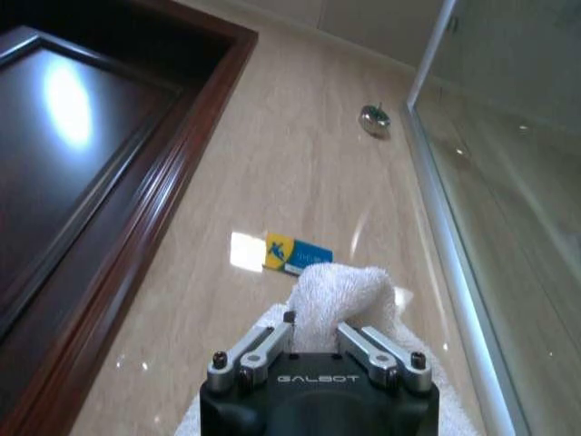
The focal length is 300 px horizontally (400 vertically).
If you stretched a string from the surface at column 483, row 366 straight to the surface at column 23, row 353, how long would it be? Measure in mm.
715 mm.
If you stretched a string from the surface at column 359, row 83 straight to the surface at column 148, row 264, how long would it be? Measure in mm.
886 mm.
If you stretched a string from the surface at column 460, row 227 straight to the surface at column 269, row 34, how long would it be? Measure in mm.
854 mm.
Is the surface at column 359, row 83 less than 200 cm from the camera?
Yes.
